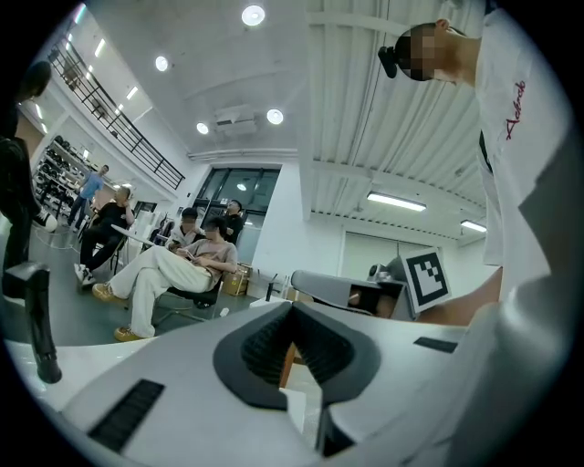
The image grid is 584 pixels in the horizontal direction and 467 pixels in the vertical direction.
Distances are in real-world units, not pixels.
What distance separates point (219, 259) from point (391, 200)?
264.1 centimetres

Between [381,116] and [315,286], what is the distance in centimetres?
201.3

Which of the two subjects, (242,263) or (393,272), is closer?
(393,272)

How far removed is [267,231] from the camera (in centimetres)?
388.5

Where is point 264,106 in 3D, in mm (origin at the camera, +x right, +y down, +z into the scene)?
(-829, -3868, 3362)

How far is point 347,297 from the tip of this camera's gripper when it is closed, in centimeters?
5.8

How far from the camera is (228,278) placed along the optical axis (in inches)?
112.09

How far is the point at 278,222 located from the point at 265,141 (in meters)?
3.230

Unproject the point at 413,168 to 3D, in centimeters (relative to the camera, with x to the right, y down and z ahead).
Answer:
(193.2, -98.2, 162.3)

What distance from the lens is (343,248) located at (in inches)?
138.47

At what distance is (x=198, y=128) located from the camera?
3.803 m

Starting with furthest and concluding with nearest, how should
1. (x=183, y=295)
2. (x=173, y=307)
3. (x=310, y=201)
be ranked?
(x=310, y=201), (x=173, y=307), (x=183, y=295)

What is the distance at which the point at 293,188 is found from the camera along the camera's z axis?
14.033ft

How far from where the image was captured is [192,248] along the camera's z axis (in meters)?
1.204

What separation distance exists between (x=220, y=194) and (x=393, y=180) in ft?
18.248

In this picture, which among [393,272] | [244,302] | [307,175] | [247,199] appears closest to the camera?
[393,272]

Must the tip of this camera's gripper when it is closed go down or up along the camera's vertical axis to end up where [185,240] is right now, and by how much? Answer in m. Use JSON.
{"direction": "down", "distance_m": 0.058}

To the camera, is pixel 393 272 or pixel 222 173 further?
pixel 222 173

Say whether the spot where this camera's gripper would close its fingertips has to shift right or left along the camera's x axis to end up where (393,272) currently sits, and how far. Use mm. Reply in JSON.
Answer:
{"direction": "right", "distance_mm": 117}

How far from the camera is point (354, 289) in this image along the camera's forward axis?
0.134 m

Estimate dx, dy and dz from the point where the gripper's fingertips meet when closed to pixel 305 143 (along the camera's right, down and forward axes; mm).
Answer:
(177, -1178, 1488)

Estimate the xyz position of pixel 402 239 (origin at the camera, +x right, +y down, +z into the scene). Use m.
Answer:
(3.342, 0.266, 3.441)

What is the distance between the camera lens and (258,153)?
4653mm

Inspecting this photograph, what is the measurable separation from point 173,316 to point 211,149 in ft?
20.982

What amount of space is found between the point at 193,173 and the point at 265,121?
3876 millimetres

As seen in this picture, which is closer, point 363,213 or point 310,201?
point 310,201

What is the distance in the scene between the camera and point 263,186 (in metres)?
4.943
